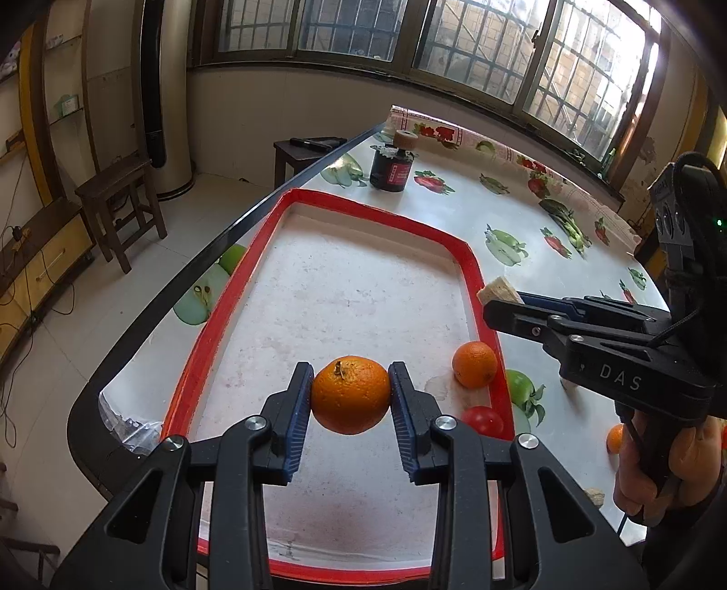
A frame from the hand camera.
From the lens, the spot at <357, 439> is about 6in away.
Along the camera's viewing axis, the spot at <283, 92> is 49in out.
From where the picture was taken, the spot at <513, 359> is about 9in away.
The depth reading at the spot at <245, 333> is 7in.
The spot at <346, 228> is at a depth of 12in.
